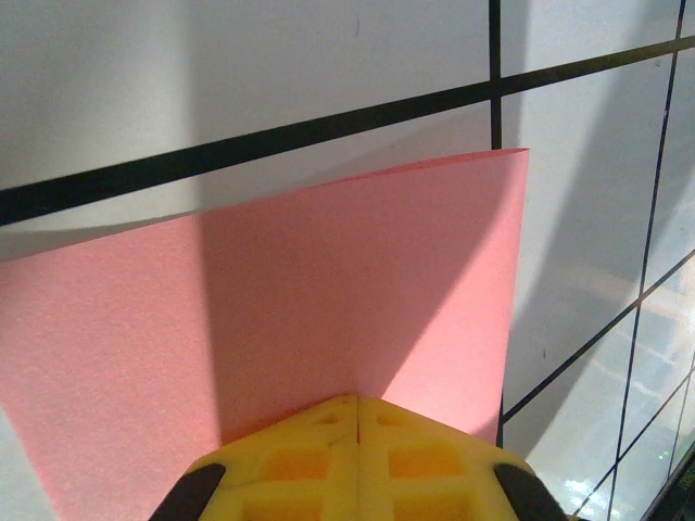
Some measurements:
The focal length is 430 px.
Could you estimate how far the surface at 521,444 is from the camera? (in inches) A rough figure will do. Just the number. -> 6
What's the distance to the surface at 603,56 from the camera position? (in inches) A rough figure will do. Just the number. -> 5
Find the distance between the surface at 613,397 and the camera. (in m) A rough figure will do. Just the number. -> 0.20
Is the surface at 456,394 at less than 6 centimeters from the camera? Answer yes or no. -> no
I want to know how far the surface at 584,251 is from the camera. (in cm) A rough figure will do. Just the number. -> 14
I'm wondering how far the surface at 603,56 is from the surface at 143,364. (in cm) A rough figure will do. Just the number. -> 14
